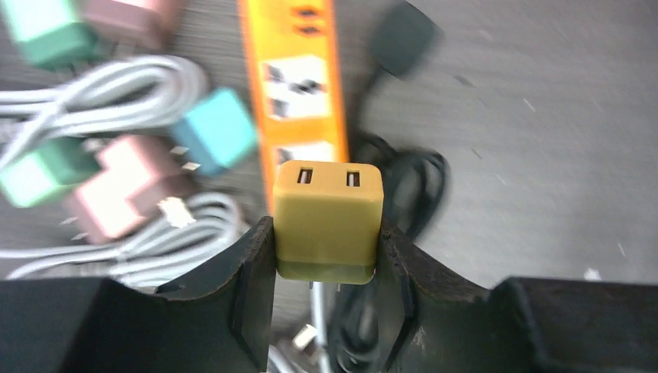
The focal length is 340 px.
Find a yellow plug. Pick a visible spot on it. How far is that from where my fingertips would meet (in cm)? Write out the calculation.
Where the fingertips would meet: at (323, 229), depth ≈ 14.9 cm
Yellow plug: at (327, 193), depth ≈ 11.5 cm
Forward = object depth - fingertip depth = 11.5 - 14.9 = -3.4 cm
Right of the fingertips ≈ 0.2 cm
Down from the fingertips ≈ -1.6 cm
Total distance = √(forward² + right² + down²) = √((-3.4)² + 0.2² + (-1.6)²) = 3.8 cm
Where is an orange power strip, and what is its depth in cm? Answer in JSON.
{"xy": [289, 27], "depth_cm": 19.1}
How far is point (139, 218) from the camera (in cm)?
21.2
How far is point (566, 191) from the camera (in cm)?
22.9
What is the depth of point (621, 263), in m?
0.235
